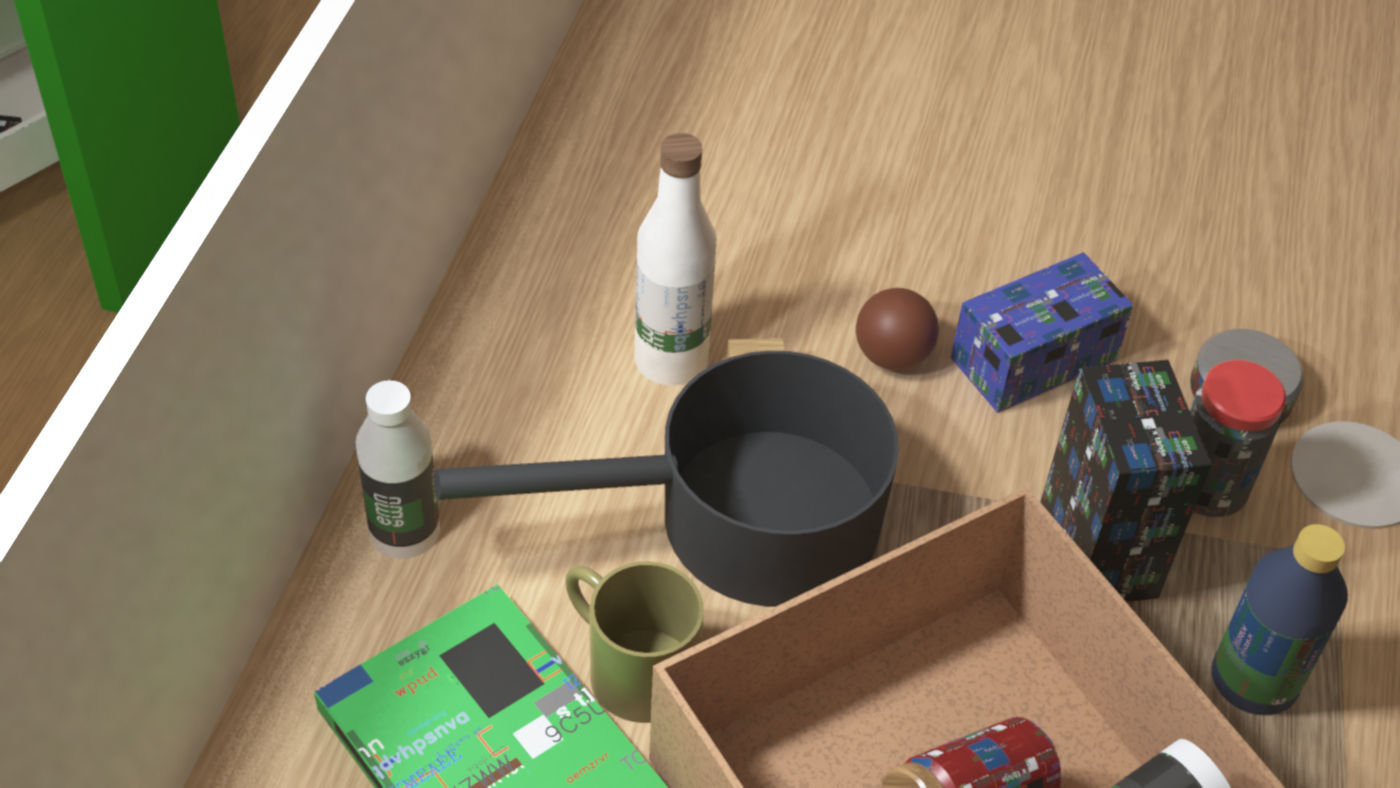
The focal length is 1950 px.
viewer distance to the pot @ (751, 470):
1.51 m
Euclidean distance the jar @ (1235, 431) to the pot @ (751, 470):
0.36 m
camera-to-bottle @ (675, 270) distance:
1.46 m
range to the jar @ (1235, 431):
1.42 m
the point at (1235, 745) z-depth:
1.24 m
